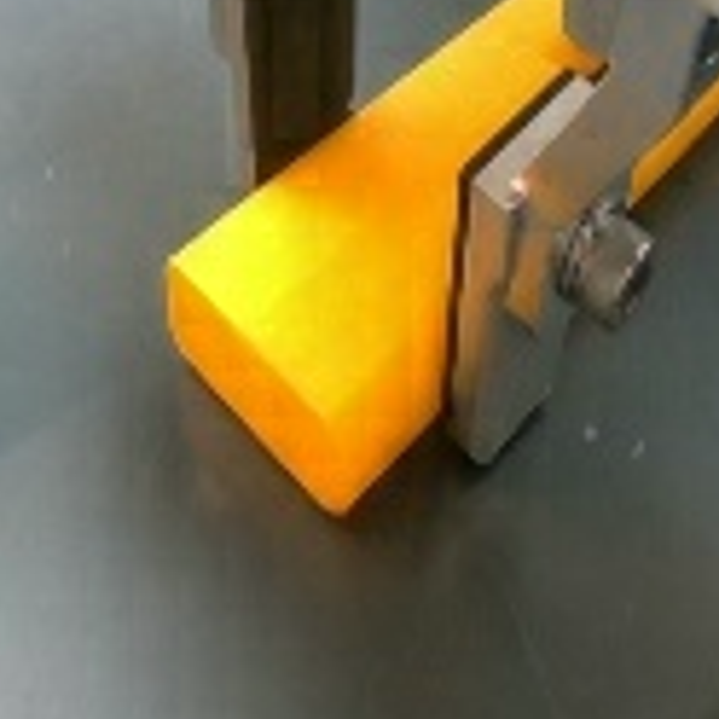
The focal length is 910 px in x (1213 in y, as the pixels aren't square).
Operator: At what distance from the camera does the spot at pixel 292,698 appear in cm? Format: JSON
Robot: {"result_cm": 11.7}
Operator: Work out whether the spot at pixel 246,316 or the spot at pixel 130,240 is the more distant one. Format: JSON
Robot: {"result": "spot at pixel 130,240"}
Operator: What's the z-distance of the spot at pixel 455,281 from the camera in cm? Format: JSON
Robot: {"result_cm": 13.3}
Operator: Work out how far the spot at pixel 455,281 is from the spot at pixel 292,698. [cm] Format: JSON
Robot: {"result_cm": 5.0}
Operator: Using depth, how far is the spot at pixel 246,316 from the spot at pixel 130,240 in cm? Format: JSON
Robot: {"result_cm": 3.4}
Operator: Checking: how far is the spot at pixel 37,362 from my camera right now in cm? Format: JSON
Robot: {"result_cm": 14.5}
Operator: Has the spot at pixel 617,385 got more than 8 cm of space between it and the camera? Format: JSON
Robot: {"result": true}
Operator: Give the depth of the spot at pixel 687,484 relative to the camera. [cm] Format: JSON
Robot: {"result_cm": 14.0}
